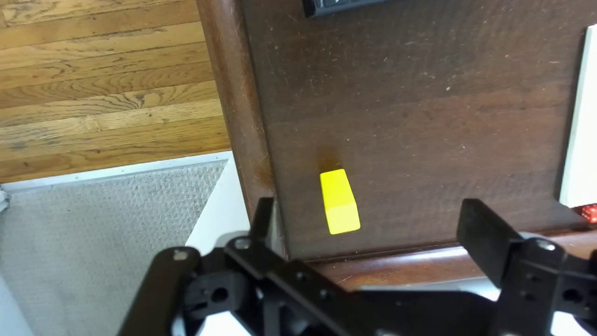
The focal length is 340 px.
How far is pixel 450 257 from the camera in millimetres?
405

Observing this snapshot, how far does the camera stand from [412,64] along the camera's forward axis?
0.334 meters

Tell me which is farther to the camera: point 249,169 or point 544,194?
point 544,194

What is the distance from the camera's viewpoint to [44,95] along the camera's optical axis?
39.88 inches

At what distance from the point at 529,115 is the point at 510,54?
0.227 ft

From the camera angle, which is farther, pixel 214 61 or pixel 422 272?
pixel 422 272

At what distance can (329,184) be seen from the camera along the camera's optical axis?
1.136ft

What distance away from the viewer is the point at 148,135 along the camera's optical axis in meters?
1.060

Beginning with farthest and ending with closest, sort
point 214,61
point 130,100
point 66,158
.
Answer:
point 66,158 → point 130,100 → point 214,61

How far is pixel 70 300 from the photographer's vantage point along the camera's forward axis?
1.296 metres

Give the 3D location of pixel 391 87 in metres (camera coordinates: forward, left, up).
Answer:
(0.342, -0.090, 0.083)

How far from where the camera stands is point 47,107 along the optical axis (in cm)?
102.7

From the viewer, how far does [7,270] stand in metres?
1.240

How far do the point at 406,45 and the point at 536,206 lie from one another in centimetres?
24.6

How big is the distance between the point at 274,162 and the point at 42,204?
3.730ft

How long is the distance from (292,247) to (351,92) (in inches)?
7.77

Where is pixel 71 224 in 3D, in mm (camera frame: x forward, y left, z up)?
(1165, 780, -185)

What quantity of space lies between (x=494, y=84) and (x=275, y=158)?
0.770 ft

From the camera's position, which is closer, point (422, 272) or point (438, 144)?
point (438, 144)

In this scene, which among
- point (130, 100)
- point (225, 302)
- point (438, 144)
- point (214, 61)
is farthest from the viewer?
point (130, 100)

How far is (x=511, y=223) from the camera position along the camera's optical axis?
0.406m

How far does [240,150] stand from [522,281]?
0.281 m

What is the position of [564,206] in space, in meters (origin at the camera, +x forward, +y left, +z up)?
(0.399, -0.306, -0.043)
